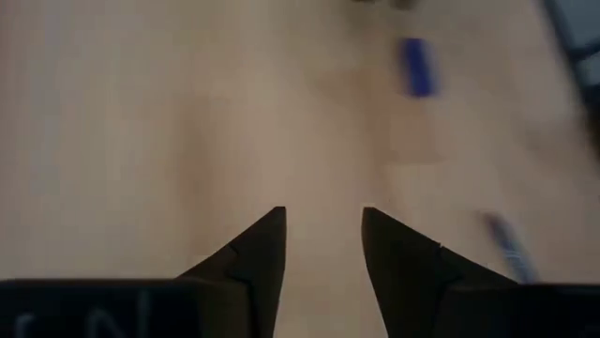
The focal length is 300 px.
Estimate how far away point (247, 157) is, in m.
0.200
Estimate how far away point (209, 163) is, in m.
0.194
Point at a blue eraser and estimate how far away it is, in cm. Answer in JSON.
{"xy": [413, 46], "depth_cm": 24.4}
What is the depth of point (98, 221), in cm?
17.3
